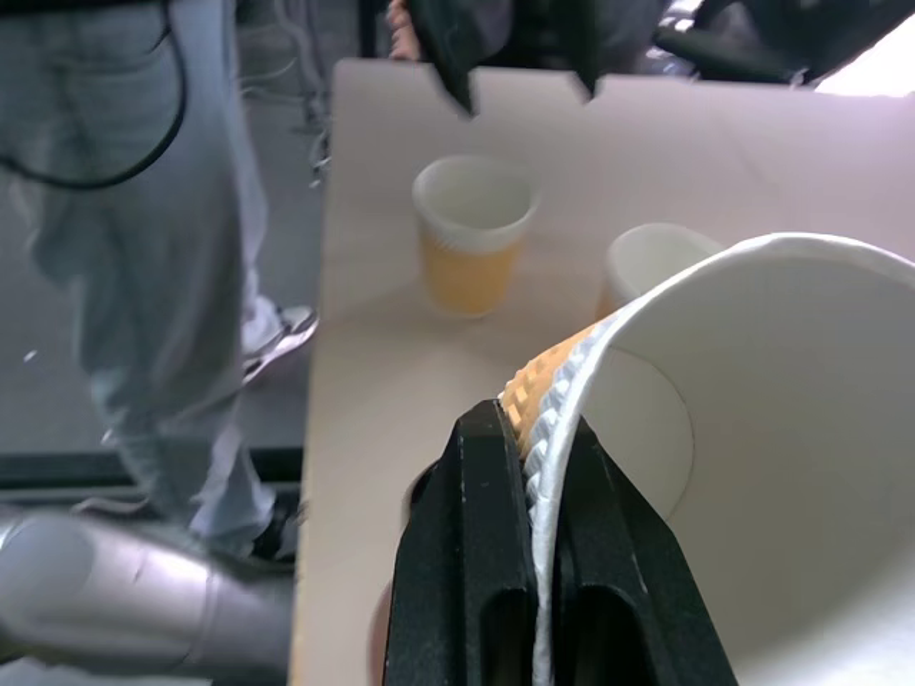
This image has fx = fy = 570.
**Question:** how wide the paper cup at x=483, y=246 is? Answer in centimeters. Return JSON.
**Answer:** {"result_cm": 6.5}

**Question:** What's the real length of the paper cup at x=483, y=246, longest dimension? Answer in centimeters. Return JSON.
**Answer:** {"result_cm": 10.2}

